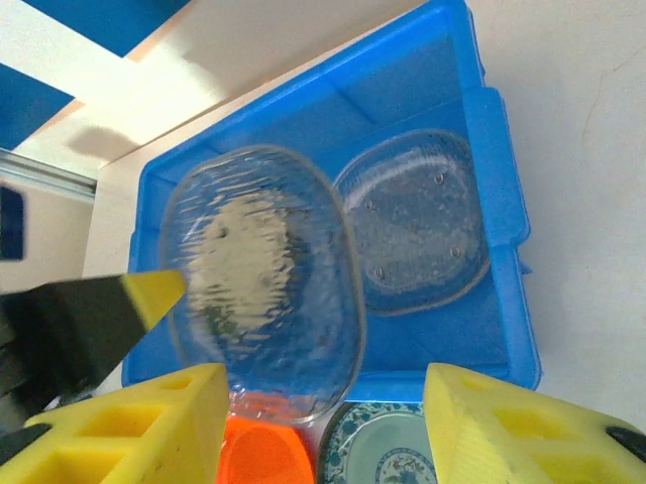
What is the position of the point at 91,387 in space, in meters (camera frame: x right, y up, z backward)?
(-0.124, -0.079, -0.213)

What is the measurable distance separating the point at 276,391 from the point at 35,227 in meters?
0.741

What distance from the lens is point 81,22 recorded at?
419 millimetres

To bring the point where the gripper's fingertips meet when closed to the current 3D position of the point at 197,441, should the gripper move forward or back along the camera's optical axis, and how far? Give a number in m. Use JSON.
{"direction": "back", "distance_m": 0.020}

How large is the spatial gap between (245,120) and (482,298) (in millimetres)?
244

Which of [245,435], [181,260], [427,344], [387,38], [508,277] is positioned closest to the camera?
[508,277]

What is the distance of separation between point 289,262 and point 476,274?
14.8 centimetres

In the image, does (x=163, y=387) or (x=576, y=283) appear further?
(x=576, y=283)

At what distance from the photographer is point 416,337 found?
30.7 cm

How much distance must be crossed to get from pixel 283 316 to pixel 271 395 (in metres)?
0.039

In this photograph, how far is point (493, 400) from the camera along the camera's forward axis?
0.236ft

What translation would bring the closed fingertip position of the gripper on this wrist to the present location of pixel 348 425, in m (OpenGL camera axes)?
(0.021, -0.116, -0.228)

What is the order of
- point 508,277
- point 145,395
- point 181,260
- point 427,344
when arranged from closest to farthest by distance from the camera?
1. point 145,395
2. point 508,277
3. point 181,260
4. point 427,344

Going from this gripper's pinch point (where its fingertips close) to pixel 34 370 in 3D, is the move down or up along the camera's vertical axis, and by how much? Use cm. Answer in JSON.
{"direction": "down", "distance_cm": 2.9}

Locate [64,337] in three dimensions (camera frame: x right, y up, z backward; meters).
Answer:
(-0.136, -0.050, -0.208)

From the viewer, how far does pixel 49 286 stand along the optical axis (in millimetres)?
207

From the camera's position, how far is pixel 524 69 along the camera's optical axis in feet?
1.000

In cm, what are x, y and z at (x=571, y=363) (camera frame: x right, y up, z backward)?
(15.8, -7.7, -24.8)

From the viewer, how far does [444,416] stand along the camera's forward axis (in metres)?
0.079

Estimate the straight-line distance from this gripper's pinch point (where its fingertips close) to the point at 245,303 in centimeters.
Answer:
11.8

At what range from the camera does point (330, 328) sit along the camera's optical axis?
174mm

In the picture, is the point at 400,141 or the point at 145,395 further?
the point at 400,141

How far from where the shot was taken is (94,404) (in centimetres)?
7.0

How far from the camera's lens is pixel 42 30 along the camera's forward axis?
1.409 feet

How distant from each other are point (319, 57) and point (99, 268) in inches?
19.74

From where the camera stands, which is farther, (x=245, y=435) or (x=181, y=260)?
(x=245, y=435)

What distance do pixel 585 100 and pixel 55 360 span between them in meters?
0.370
